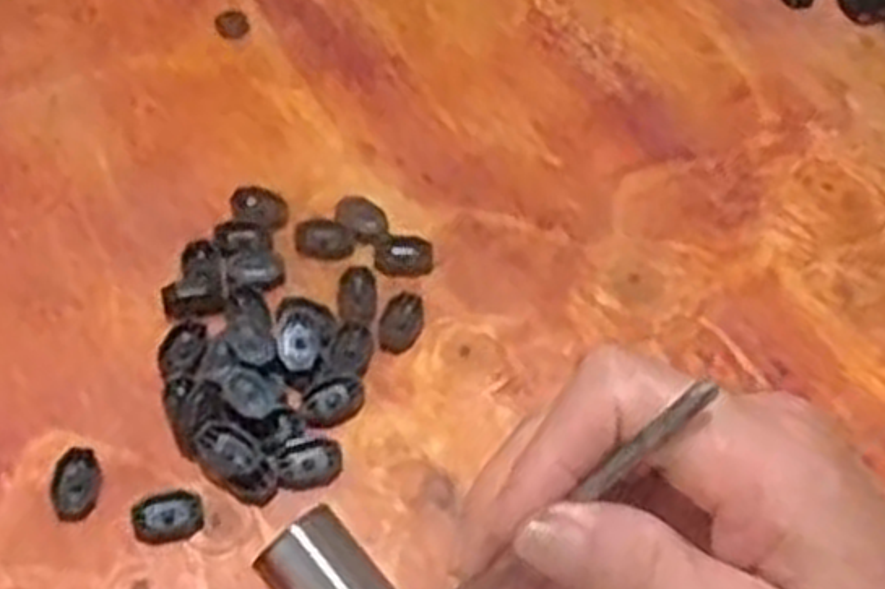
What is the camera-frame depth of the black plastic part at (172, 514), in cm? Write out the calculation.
Opposite edges: (130, 517), (205, 517)
Physical span across the view ≈ 2.4 cm
Apparent span = 205 − 130 = 75 px
Focal length ≈ 1270 px
Distance = focal length × physical span / apparent span = 1270 × 2.4 / 75 = 40.6 cm
